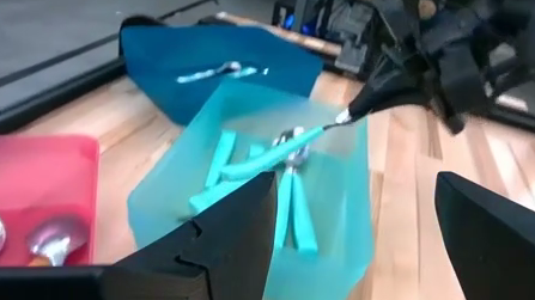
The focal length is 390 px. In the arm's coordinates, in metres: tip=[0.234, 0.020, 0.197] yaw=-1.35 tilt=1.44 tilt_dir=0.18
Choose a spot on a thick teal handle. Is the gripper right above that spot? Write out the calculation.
Thick teal handle: at (238, 171)
Going straight down, the gripper lands: below the image
Gap right in the image: about -0.052 m
Gap up in the image: about 0.242 m
Image right, in the arm's axes = (cos(yaw), sin(yaw)) = (cos(-1.35), sin(-1.35)) = (0.219, -0.976)
Image up, in the arm's axes = (-sin(yaw), cos(yaw)) = (0.976, 0.219)
Move = gap right * image right + gap up * image up = -0.052 * (0.219, -0.976) + 0.242 * (0.976, 0.219) = (0.225, 0.104) m
New position = tip + move = (0.234, 0.020) + (0.225, 0.104) = (0.459, 0.124) m
Distance to move = sqrt(0.225^2 + 0.104^2) = 0.248 m
Lined up (within 0.02 m)? 0.248 >= 0.02, so no
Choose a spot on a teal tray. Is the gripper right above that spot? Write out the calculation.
Teal tray: at (251, 110)
Going straight down, the gripper lands: below the image
Gap right in the image: about -0.058 m
Gap up in the image: about 0.352 m
Image right, in the arm's axes = (cos(yaw), sin(yaw)) = (cos(-1.35), sin(-1.35)) = (0.219, -0.976)
Image up, in the arm's axes = (-sin(yaw), cos(yaw)) = (0.976, 0.219)
Move = gap right * image right + gap up * image up = -0.058 * (0.219, -0.976) + 0.352 * (0.976, 0.219) = (0.331, 0.134) m
New position = tip + move = (0.234, 0.020) + (0.331, 0.134) = (0.565, 0.154) m
Distance to move = sqrt(0.331^2 + 0.134^2) = 0.357 m
Lined up (within 0.02 m)? 0.357 >= 0.02, so no
